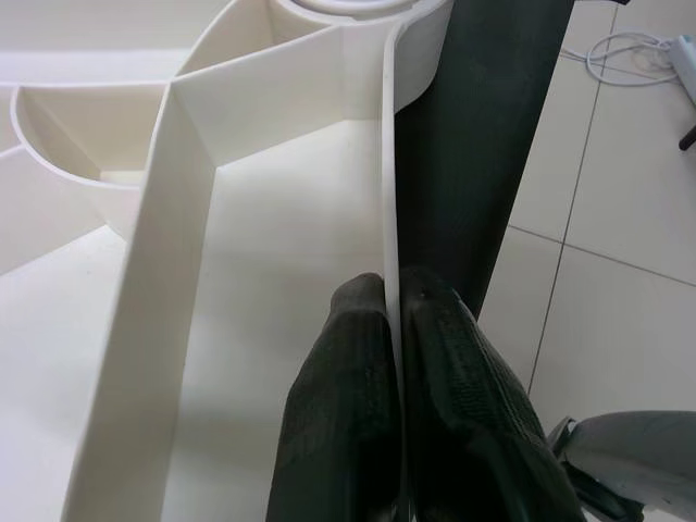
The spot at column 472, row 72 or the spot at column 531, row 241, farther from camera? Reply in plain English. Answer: The spot at column 531, row 241 is more distant.
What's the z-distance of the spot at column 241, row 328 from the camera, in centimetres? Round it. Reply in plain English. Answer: The camera is 13 cm from the spot at column 241, row 328.
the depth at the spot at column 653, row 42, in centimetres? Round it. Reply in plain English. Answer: I'd estimate 112 cm.
